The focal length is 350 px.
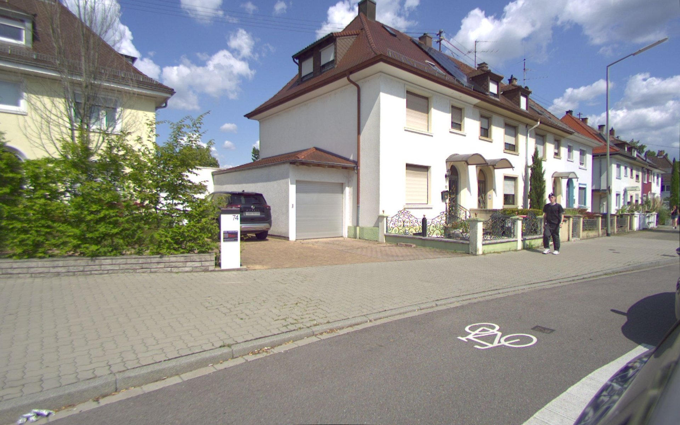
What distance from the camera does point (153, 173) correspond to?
698 centimetres

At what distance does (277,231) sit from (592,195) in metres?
34.3

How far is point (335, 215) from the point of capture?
46.3 ft

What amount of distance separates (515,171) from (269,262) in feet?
55.2

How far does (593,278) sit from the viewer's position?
25.0 feet

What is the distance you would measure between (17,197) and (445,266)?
8.48m

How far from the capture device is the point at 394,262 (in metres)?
8.30

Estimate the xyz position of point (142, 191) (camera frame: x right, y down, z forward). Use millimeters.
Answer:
(-3755, -326, 6839)

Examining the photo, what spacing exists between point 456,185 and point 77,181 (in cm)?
1445

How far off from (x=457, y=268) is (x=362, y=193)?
6.12 metres

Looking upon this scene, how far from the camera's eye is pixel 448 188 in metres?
15.6

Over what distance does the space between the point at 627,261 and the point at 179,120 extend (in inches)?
452

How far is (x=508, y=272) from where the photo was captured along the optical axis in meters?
7.84

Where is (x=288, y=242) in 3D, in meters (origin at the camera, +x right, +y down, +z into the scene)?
(-1.60, 1.10, 11.94)

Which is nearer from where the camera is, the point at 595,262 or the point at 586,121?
the point at 595,262

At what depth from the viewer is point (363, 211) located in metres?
13.5

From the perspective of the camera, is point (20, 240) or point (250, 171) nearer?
point (20, 240)

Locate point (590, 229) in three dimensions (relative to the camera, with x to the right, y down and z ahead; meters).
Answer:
(12.15, 0.97, 16.74)

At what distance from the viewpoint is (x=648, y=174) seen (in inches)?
1680

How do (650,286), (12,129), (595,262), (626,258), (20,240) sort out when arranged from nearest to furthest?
(20,240)
(650,286)
(595,262)
(626,258)
(12,129)

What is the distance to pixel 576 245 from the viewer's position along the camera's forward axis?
12319 millimetres

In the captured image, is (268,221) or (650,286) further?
(268,221)

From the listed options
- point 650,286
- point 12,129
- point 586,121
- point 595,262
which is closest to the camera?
point 650,286
